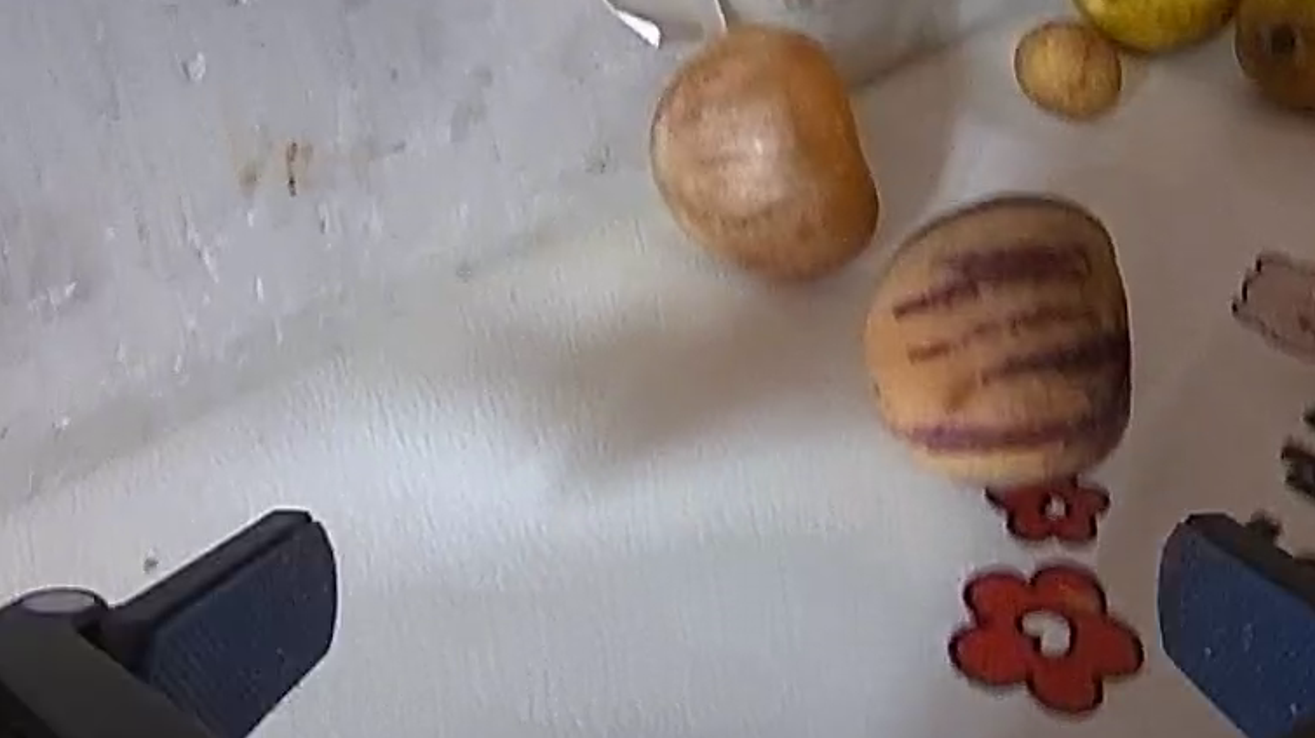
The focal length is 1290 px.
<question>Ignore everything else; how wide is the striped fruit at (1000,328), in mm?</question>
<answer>42 mm.</answer>
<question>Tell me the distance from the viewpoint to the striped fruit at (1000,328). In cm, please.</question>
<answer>19.6 cm.</answer>
